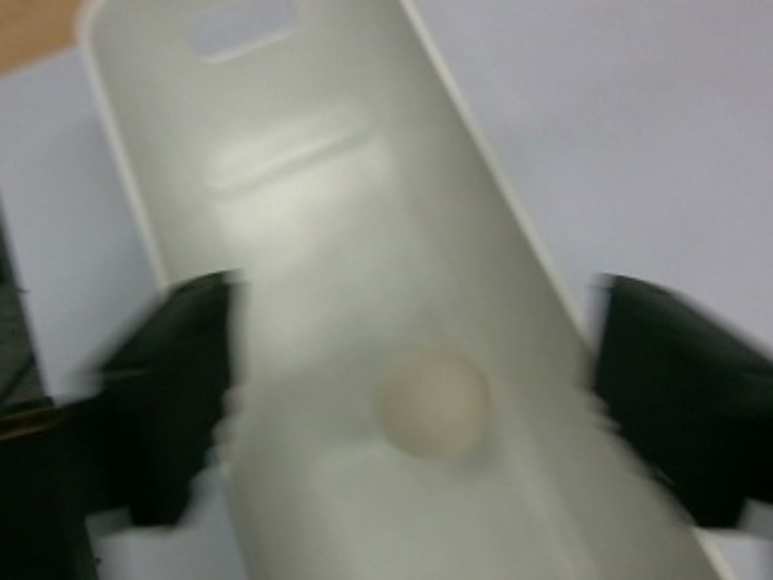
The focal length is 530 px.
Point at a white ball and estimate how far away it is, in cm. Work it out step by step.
Location: (433, 395)
Opposite edges: (396, 445), (475, 366)
Span in the image = √((475 − 396)² + (445 − 366)²) = 112 px
Physical span ≈ 4.6 cm
Depth = focal length × physical span ÷ span in the image = 530 × 4.6 ÷ 112 = 21.8 cm
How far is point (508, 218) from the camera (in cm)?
14.5
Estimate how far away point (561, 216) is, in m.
0.234
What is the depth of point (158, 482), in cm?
6.4
